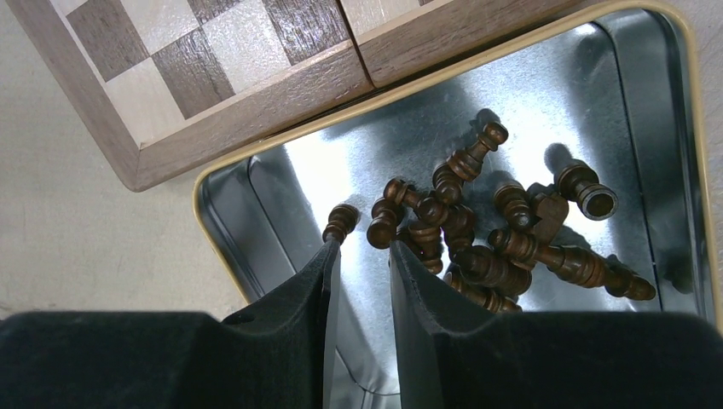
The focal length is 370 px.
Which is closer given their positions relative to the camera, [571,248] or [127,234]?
[571,248]

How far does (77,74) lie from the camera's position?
0.575 feet

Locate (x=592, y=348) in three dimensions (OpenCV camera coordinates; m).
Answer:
(0.020, 0.012, 0.032)

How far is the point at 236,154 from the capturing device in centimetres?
14.5

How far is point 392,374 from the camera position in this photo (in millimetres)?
241

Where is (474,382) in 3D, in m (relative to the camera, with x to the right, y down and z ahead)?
(0.013, 0.021, 0.045)

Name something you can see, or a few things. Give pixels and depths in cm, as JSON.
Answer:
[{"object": "silver tin", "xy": [247, 204], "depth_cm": 19.5}, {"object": "board", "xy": [205, 51], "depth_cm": 15.9}]

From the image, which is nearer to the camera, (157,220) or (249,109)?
(249,109)

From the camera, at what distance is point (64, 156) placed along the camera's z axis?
0.225 m

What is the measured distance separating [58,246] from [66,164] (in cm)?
6.7

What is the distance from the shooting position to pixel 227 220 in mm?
170

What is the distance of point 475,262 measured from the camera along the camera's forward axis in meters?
0.158

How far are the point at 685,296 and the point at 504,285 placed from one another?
0.093 m

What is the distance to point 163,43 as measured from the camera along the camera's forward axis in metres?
0.161

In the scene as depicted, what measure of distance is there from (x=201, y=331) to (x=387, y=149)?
158 mm

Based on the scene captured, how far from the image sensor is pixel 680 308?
186 mm

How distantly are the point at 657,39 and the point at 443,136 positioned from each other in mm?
86

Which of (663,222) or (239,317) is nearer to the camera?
(239,317)
